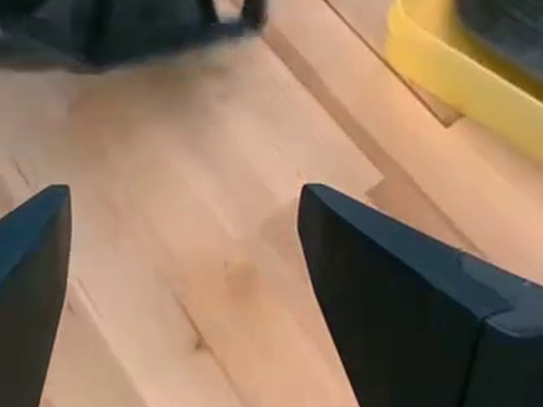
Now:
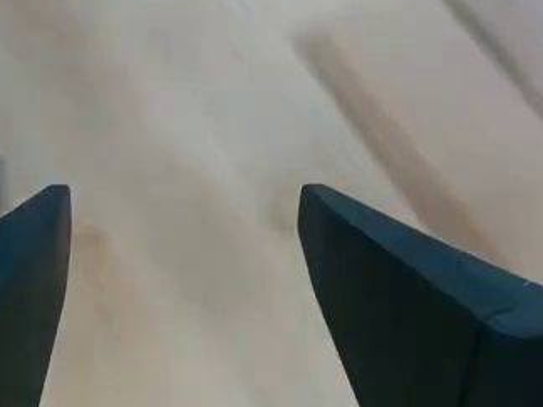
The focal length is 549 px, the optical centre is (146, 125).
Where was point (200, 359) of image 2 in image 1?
[180, 146]
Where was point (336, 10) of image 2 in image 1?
out of view
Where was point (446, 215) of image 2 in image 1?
[293, 63]
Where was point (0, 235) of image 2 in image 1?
on the gripper
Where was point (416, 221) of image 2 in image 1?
[280, 67]
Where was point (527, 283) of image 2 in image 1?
on the gripper
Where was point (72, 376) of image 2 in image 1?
[110, 166]
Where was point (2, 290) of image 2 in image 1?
on the gripper
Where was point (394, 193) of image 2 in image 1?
[270, 56]
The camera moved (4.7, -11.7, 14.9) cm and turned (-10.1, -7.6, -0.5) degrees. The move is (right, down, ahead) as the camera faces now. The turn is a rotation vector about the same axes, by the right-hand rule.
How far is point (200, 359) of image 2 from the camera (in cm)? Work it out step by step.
Same point in image 1: (180, 146)
Lens distortion: small
With the camera's turn undone = (180, 146) rotated by (10.1, 7.6, 0.5) degrees = (255, 49)
Shift in y = 49 - 359 = -310 px
Pixels from centre = 49 - 125 = -76 px
Depth = (focal length * move down - pixels from centre * move ahead) / shift = (549 * (-11.7) - (-76) * 14.9) / (-310) = (-6423.3 - (-1132.4)) / (-310) = -5290.9 / (-310) = 17.1 cm
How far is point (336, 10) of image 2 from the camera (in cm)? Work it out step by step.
Same point in image 1: out of view, so can't triangulate
Depth ≈ 16.4 cm
